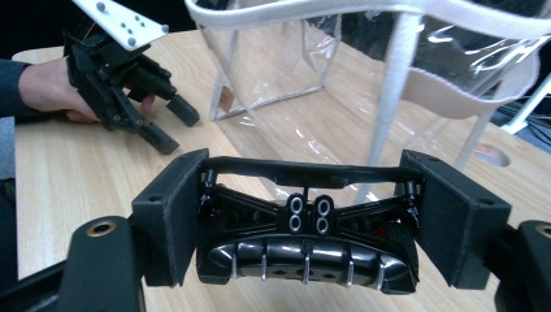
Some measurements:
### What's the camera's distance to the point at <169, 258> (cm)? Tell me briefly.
Depth: 7.1 centimeters.

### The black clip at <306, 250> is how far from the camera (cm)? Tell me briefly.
About 8.0 centimeters from the camera.

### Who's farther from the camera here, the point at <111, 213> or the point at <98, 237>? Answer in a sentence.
The point at <111, 213> lies farther out.

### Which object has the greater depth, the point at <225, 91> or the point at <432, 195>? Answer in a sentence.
The point at <225, 91> is further away.

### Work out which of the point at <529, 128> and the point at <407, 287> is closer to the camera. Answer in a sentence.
The point at <407, 287> is in front.

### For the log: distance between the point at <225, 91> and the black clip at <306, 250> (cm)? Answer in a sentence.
That's roughly 29.0 centimeters.

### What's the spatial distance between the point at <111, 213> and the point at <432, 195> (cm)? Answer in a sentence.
The distance is about 26.8 centimeters.

